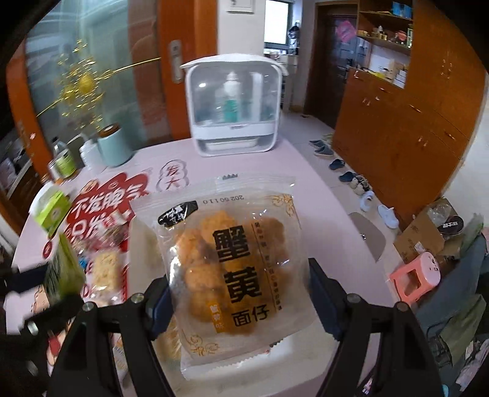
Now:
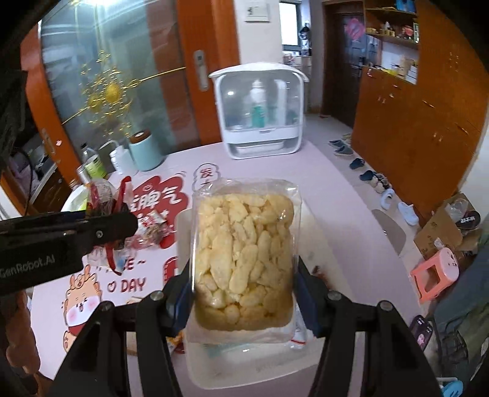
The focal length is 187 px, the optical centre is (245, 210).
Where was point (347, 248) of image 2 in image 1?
[321, 258]
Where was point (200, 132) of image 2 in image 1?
[172, 127]
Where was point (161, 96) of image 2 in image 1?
[134, 88]
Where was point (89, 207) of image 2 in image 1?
moved
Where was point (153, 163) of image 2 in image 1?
[122, 159]
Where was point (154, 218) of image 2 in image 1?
[116, 218]
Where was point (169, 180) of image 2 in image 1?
[135, 177]
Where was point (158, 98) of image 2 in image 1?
[131, 90]
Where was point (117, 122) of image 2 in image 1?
[88, 115]
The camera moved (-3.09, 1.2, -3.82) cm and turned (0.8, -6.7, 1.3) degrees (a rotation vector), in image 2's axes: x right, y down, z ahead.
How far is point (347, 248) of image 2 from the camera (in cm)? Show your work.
In image 1: (321, 258)
Lens distortion: too large to triangulate
Depth ≈ 35.7 cm
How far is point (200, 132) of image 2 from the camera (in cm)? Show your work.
In image 1: (172, 127)
Lens distortion: too large to triangulate
Depth ≈ 68.4 cm
